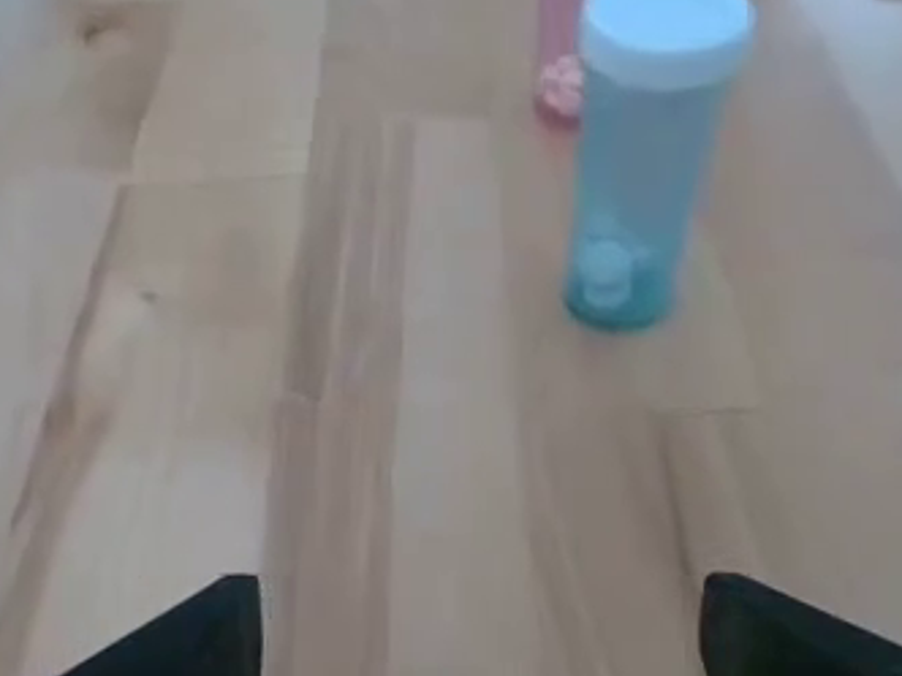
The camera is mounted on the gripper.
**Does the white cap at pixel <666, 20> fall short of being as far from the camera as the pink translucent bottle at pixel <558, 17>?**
yes

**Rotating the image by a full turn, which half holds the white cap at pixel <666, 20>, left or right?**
right

